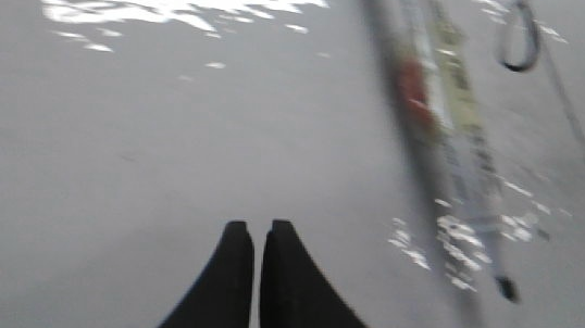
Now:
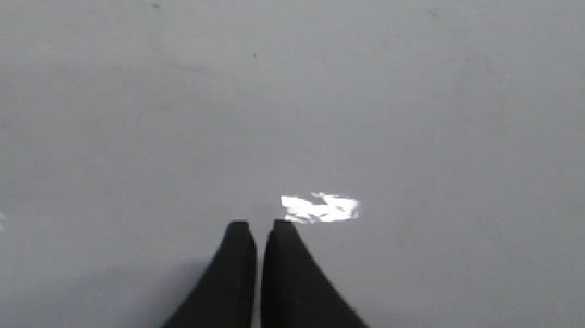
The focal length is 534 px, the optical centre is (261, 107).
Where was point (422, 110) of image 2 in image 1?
[110, 257]
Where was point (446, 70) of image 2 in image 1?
[129, 216]
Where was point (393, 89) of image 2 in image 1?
[81, 243]
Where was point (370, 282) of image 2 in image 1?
out of view
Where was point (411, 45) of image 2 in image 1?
[95, 198]
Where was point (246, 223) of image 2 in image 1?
on the gripper
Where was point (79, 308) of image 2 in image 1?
out of view
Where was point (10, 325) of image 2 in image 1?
out of view
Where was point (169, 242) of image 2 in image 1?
out of view
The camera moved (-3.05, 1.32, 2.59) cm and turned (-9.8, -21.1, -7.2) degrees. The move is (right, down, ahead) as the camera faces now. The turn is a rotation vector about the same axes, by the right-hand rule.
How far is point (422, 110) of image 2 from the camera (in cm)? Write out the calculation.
In image 1: (110, 257)
Lens distortion: small
Corrected for the turn = (110, 257) rotated by (9.8, 21.1, 7.2) degrees = (301, 151)
Parallax in x = 301 - 422 = -121 px
Pixels from centre = 301 - 261 = 40 px
Depth = (focal length * move right - pixels from centre * move ahead) / parallax = (534 * (-3.05) - 40 * 2.59) / (-121) = (-1628.7 - 103.6) / (-121) = -1732.3 / (-121) = 14.3 cm
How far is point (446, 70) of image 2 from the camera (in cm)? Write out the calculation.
In image 1: (129, 216)
Lens distortion: small
Corrected for the turn = (129, 216) rotated by (9.8, 21.1, 7.2) degrees = (323, 117)
Parallax in x = 323 - 446 = -123 px
Pixels from centre = 323 - 261 = 62 px
Depth = (focal length * move right - pixels from centre * move ahead) / parallax = (534 * (-3.05) - 62 * 2.59) / (-123) = (-1628.7 - 160.58) / (-123) = -1789.28 / (-123) = 14.5 cm
